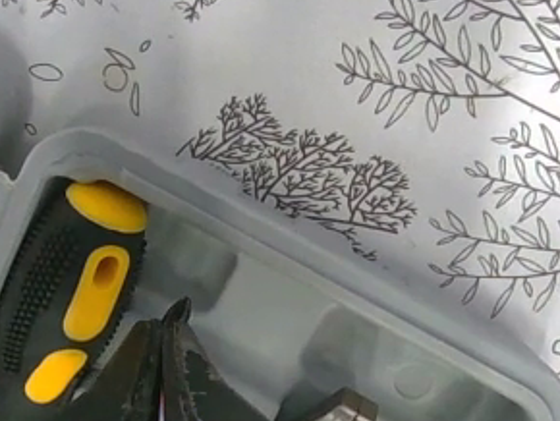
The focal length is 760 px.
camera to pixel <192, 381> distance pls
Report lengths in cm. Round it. 11 centimeters
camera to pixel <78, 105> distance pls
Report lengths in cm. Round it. 17 centimeters
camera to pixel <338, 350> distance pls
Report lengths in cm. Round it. 17 centimeters
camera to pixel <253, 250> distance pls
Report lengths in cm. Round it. 15 centimeters
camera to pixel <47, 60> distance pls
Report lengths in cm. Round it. 17 centimeters
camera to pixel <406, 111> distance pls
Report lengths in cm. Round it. 16 centimeters
